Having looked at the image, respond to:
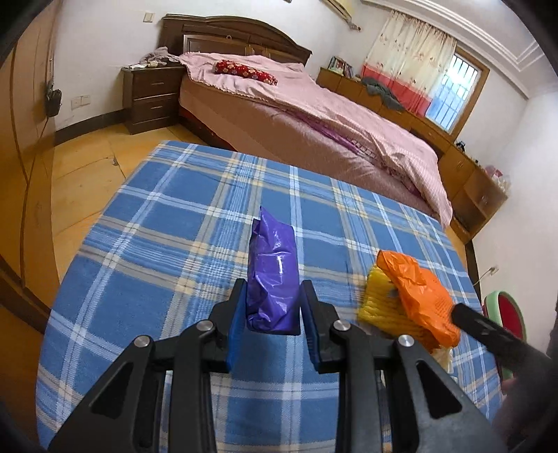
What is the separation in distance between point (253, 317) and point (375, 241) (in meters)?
0.205

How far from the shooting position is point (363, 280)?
20.0 cm

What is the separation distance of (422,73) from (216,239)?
365.4cm

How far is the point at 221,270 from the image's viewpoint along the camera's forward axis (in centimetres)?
16.4

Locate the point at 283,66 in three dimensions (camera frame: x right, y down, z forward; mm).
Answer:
(80, -1765, 1822)

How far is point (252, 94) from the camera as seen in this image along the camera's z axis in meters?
0.972

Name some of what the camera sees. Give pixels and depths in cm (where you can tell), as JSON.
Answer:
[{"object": "yellow net", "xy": [380, 303]}, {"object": "purple plastic bag", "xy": [271, 271], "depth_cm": 11.5}, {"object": "blue plaid cloth", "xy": [146, 216], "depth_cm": 17.4}]

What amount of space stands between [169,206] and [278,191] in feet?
0.427

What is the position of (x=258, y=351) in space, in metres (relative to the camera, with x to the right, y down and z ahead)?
(-0.012, 0.082, 0.128)

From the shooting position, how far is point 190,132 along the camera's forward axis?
1416 mm

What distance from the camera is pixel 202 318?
0.436 ft

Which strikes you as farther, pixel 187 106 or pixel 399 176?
pixel 187 106

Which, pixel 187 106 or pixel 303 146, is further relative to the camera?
pixel 187 106

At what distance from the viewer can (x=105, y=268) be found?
5.01 inches

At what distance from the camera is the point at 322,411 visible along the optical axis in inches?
4.17

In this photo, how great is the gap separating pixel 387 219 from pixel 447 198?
2837mm

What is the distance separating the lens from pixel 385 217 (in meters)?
0.303

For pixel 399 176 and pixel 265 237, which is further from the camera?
pixel 399 176
